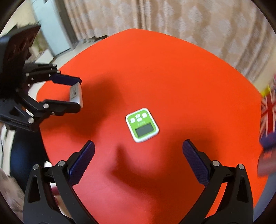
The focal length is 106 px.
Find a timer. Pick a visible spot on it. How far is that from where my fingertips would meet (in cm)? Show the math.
Where the fingertips would meet: pixel (138, 140), depth ≈ 12.9 cm
Timer: pixel (142, 125), depth ≈ 16.1 cm
Ahead = object depth - fingertip depth = 16.1 - 12.9 = 3.2 cm
Right of the fingertips ≈ 0.5 cm
Down from the fingertips ≈ -1.5 cm
Distance = sqrt(ahead^2 + right^2 + down^2) = sqrt(3.2^2 + 0.5^2 + (-1.5)^2) = 3.6 cm
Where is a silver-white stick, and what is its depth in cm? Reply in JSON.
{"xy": [76, 93], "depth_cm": 14.5}
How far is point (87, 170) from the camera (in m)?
0.14
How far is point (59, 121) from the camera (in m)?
0.19
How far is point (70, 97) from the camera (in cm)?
14.4
